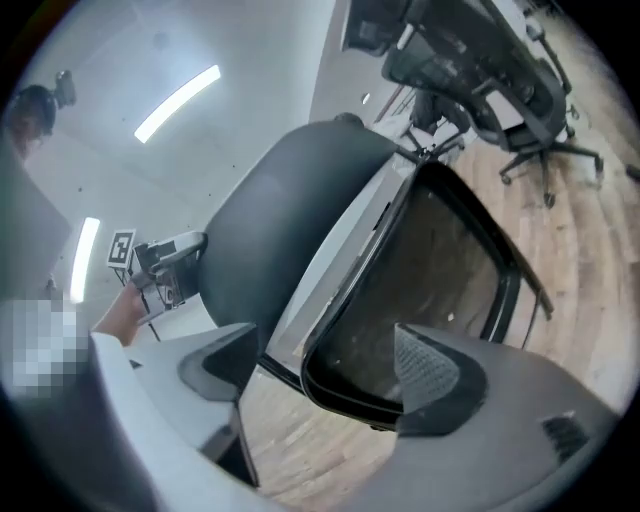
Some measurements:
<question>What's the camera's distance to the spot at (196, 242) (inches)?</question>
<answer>7.9 inches</answer>
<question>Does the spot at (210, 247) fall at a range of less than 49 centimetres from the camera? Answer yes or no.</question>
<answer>yes</answer>
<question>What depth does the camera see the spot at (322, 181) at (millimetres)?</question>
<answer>228 millimetres</answer>
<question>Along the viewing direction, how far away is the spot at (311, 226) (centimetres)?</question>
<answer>23.0 centimetres</answer>
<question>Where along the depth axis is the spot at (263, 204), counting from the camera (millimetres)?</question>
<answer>220 millimetres</answer>
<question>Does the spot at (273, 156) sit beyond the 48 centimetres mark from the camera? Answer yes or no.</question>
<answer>no</answer>
